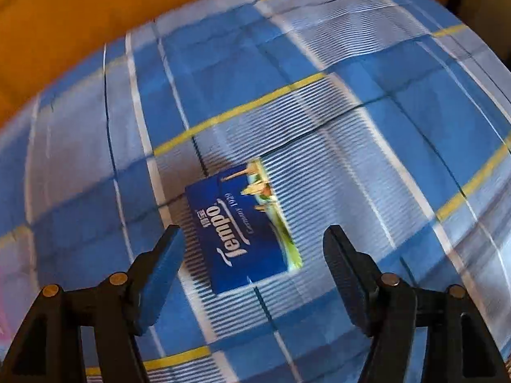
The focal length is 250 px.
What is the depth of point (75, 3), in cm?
22.8
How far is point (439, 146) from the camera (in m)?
0.168
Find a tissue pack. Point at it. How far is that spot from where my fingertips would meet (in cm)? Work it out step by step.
Where the fingertips would meet: pixel (255, 229), depth: about 12.9 cm
Tissue pack: pixel (243, 227), depth: about 13.6 cm
Forward = object depth - fingertip depth = 13.6 - 12.9 = 0.7 cm
Right of the fingertips: about -0.7 cm
Down from the fingertips: about 0.0 cm
Total distance = sqrt(forward^2 + right^2 + down^2) = sqrt(0.7^2 + (-0.7)^2 + 0.0^2) = 1.0 cm
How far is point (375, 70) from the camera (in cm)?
20.9
